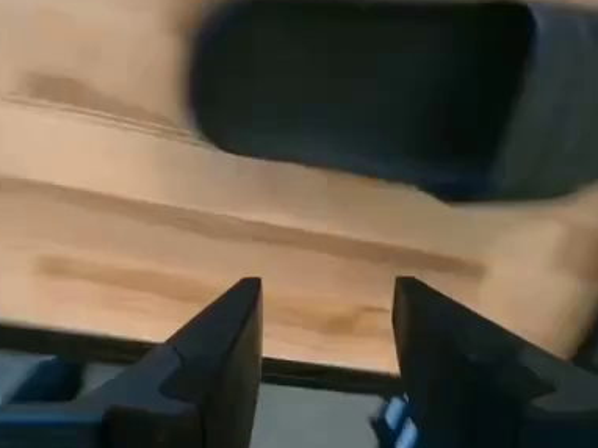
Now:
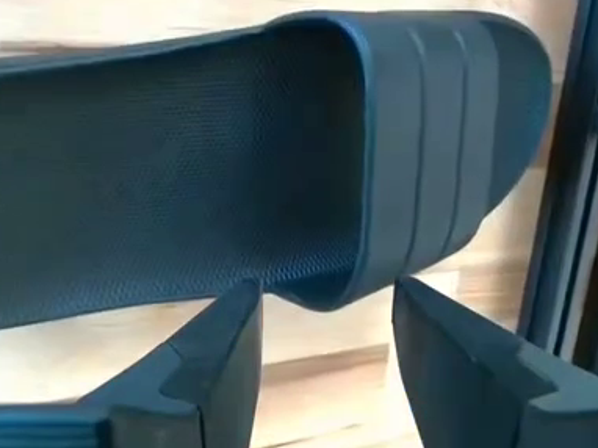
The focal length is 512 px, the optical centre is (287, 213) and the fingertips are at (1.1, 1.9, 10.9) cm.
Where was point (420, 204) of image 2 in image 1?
[549, 148]
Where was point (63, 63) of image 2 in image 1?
out of view
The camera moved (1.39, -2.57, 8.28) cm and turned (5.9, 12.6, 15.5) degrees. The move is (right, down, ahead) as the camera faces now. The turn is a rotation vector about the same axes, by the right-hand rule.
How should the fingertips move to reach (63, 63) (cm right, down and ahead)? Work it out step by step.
In image 1: out of view, so can't triangulate
Depth ≈ 14.4 cm
Right of the camera = (x - centre x) * depth / focal length = (63 - 287) * 14.4 / 512 = -6.3 cm
Down from the camera = (y - centre y) * depth / focal length = (63 - 213) * 14.4 / 512 = -4.2 cm
Offset = (right, down, depth) - fingertips = (-6.3, -4.2, 14.4) - (1.1, 1.9, 10.9) = (-7.4, -6.1, 3.5) cm
Would the fingertips close on that exact spot? no
